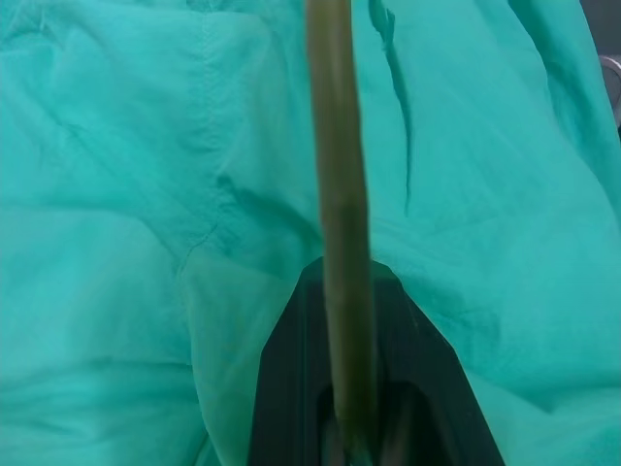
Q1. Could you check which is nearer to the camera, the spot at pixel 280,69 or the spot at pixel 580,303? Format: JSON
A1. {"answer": "spot at pixel 580,303"}

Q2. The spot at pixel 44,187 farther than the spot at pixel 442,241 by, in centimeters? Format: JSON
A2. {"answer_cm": 2.5}

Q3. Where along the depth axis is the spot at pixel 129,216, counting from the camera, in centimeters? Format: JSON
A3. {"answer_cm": 13.3}

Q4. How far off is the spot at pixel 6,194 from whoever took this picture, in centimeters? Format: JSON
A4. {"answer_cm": 14.6}

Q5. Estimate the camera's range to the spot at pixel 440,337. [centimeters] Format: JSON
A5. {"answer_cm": 6.8}

